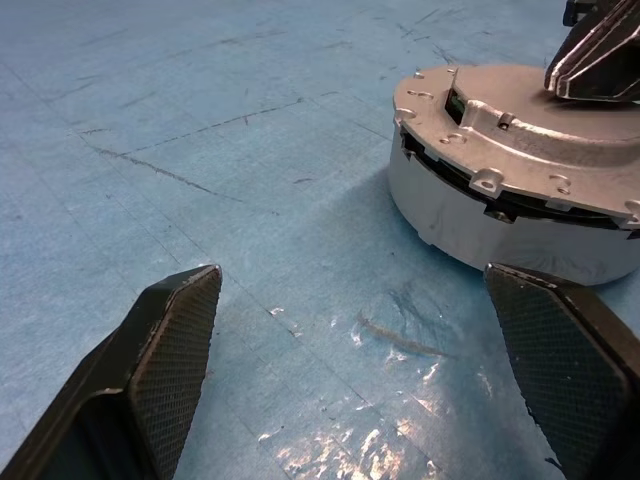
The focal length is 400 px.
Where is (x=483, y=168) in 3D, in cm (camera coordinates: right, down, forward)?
(4.2, -1.9, 10.0)

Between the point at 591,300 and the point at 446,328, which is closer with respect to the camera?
the point at 591,300

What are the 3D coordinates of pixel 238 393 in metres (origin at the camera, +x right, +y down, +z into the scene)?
(-0.021, 0.039, 0.102)

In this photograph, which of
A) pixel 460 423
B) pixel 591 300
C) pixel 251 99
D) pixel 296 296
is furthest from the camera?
pixel 251 99

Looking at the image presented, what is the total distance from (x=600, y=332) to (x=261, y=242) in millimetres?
101

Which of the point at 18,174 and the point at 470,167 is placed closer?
the point at 470,167

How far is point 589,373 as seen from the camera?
6.5 cm

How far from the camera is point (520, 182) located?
96 millimetres

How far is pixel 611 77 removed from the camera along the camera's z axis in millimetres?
108

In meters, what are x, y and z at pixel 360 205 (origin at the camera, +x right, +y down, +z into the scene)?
(0.016, -0.015, 0.153)

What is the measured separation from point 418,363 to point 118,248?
0.104m

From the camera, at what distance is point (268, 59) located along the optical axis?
23.9 cm

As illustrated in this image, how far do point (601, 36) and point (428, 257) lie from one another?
80 millimetres

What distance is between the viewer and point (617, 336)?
0.064 metres

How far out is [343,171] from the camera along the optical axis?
6.58 inches

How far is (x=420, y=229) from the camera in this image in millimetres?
128

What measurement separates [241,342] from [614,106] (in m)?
0.133

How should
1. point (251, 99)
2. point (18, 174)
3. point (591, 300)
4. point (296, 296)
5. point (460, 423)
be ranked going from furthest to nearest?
point (251, 99) → point (18, 174) → point (296, 296) → point (460, 423) → point (591, 300)

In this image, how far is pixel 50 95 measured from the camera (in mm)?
201

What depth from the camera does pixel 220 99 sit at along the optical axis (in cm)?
20.4

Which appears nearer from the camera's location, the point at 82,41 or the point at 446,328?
the point at 446,328

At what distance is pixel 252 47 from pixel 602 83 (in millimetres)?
204

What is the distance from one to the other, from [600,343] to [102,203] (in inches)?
6.17
